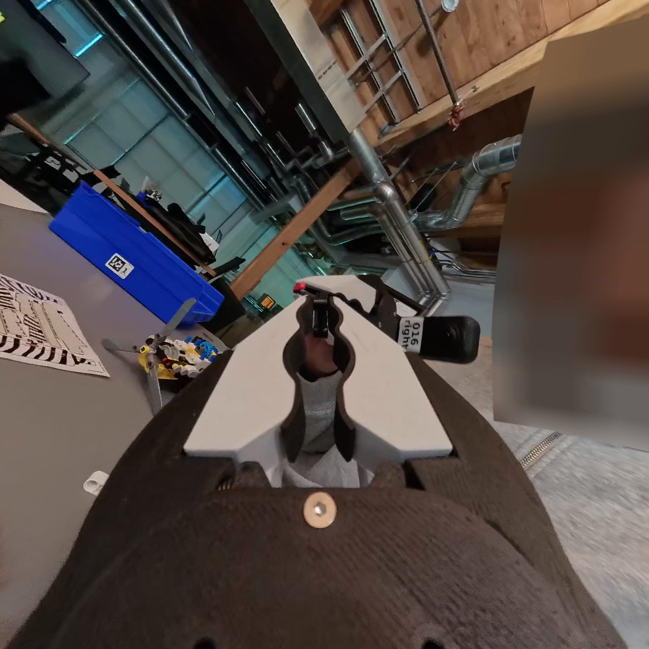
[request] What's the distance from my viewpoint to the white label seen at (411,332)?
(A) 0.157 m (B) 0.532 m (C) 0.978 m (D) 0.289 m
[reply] D
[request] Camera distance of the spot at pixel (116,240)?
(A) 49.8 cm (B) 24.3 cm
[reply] A
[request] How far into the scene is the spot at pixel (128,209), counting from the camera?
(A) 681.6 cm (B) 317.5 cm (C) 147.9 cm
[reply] C
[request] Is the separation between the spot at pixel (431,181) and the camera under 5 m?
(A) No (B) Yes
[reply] B
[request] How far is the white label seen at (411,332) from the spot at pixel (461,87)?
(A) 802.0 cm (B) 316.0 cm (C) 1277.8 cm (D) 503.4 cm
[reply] B
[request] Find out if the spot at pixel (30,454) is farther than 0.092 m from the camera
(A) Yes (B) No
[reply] A
